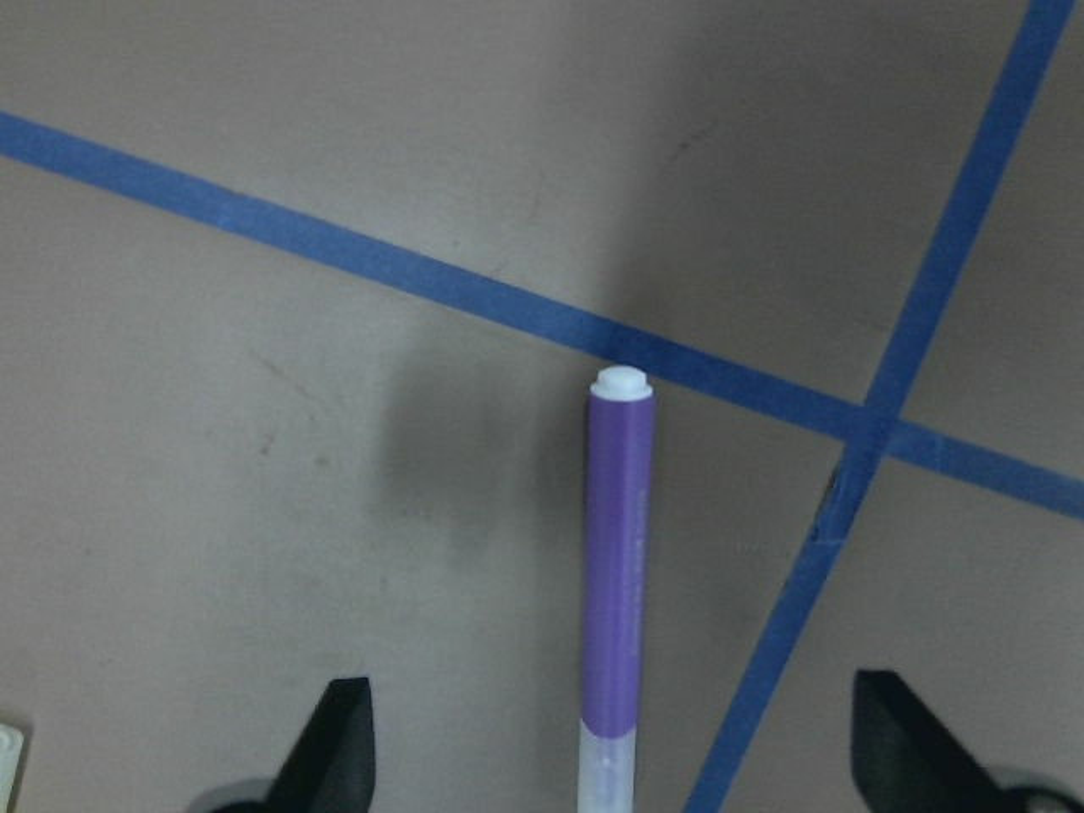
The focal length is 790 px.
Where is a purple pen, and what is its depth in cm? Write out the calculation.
Pixel: (622, 402)
Edge pixels: (587, 588), (643, 590)
Size in pixels = sqrt((643 - 587)^2 + (590 - 588)^2) = 56 px
Actual size ≈ 1.5 cm
Depth = focal length * actual size / size in pixels = 790 * 1.5 / 56 = 21.2 cm
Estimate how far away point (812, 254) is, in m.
0.20
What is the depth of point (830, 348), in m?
0.20
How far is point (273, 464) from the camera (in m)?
0.21
